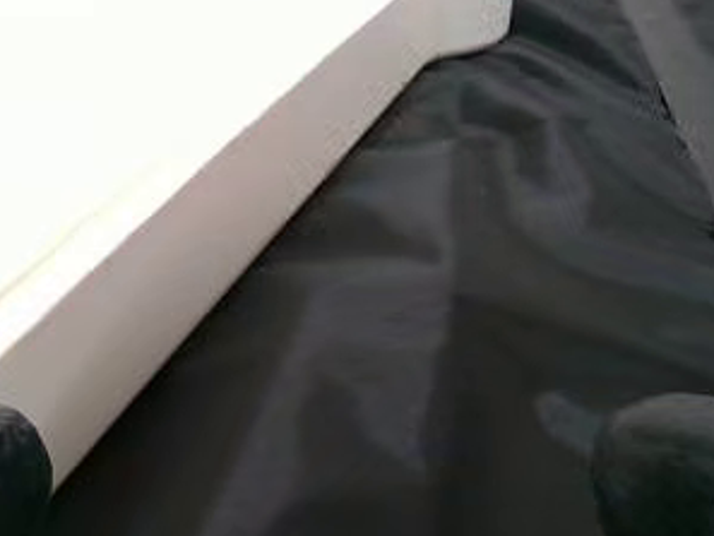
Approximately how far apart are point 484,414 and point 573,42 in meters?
0.191

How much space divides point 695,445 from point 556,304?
115mm

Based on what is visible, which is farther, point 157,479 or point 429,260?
point 429,260

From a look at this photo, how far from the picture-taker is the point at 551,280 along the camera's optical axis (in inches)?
8.16

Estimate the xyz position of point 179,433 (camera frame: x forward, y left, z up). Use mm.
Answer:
(166, 31, -29)

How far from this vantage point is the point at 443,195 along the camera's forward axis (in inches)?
9.52

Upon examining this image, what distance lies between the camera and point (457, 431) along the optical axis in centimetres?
16.7

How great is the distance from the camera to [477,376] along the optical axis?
0.592 ft

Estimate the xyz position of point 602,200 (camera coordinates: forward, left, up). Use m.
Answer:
(0.236, -0.056, 0.015)

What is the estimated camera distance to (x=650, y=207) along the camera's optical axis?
23.3 centimetres

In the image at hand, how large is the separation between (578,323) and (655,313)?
0.015 m

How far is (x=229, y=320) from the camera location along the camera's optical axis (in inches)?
7.71

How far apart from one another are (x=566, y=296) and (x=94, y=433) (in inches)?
3.87

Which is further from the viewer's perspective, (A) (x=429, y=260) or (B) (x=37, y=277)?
(A) (x=429, y=260)

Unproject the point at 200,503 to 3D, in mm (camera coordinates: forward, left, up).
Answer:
(152, 25, -38)

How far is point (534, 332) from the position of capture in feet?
0.630

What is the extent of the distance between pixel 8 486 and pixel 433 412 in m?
0.097

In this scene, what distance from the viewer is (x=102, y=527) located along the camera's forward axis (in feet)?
0.483

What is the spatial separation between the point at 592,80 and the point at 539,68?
0.018 meters

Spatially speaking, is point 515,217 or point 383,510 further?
point 515,217

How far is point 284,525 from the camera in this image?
0.148 m
